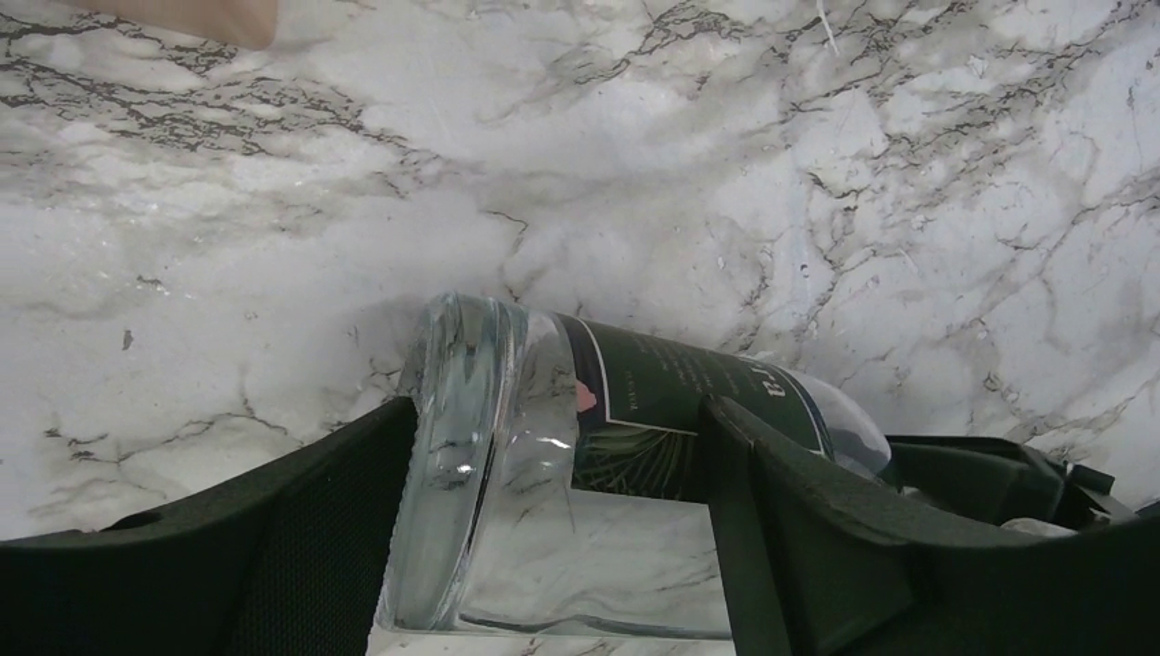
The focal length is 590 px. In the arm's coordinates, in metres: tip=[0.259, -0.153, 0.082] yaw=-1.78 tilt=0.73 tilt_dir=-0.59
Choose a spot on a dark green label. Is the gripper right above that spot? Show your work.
Dark green label: pixel (646, 376)
Going straight down, the gripper lands at: (556, 410)
Offset right in the image ≈ 0.020 m
Offset up in the image ≈ 0.009 m
Image right, in the arm's axes = (cos(yaw), sin(yaw)) = (cos(-1.78), sin(-1.78)) = (-0.208, -0.978)
Image up, in the arm's axes = (-sin(yaw), cos(yaw)) = (0.978, -0.208)
Move = offset right × image right + offset up × image up = 0.020 × (-0.208, -0.978) + 0.009 × (0.978, -0.208) = (0.005, -0.021) m
New position = tip + move = (0.259, -0.153) + (0.005, -0.021) = (0.264, -0.174) m
Length of the move = √(0.005² + (-0.021)²) = 0.022 m
Lined up (within 0.02 m)? 0.022 ≥ 0.02, so no
